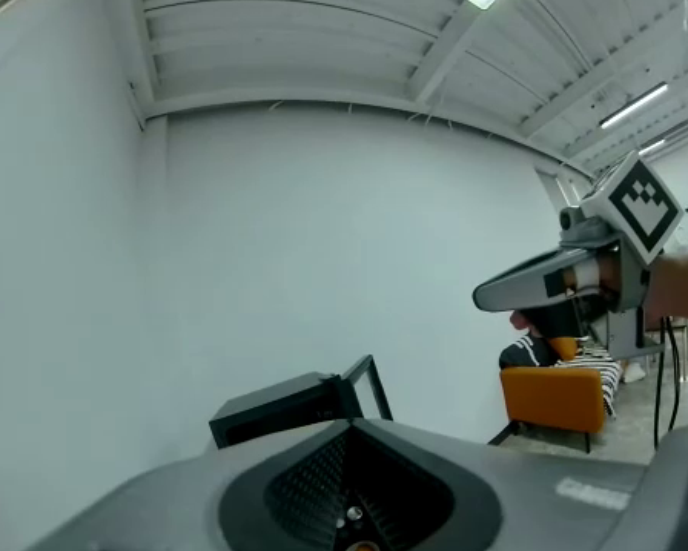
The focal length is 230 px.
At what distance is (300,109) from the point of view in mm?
1488

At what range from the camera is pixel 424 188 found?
1.579m

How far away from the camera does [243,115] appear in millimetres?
1340

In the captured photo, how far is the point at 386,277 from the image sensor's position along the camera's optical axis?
1262 mm

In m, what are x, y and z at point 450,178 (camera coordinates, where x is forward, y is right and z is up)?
(1.710, 0.833, 0.779)

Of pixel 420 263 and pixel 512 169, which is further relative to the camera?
pixel 512 169

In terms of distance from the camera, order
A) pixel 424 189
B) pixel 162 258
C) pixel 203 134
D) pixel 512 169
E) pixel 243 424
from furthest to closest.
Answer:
pixel 512 169 > pixel 424 189 > pixel 203 134 > pixel 162 258 > pixel 243 424

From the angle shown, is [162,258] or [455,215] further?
[455,215]

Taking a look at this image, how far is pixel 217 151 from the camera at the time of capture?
1.206 metres

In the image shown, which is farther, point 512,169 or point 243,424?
point 512,169

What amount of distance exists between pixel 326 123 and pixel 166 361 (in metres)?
1.712

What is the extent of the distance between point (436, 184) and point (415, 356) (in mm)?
1241

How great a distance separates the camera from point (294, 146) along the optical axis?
1.363 meters

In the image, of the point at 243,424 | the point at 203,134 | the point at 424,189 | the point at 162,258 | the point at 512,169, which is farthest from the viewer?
the point at 512,169

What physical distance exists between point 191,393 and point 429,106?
2.565m

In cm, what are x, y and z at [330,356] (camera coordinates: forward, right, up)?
(104.4, -6.1, -38.3)

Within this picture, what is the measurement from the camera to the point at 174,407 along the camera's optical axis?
29.39 inches

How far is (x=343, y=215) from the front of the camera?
1.303 metres

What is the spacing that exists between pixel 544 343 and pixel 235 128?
2635 millimetres

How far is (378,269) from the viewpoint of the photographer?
4.141ft

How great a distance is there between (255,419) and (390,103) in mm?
2149

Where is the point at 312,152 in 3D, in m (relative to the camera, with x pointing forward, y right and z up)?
(1.387, -0.192, 0.773)

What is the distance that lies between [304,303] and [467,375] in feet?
3.518
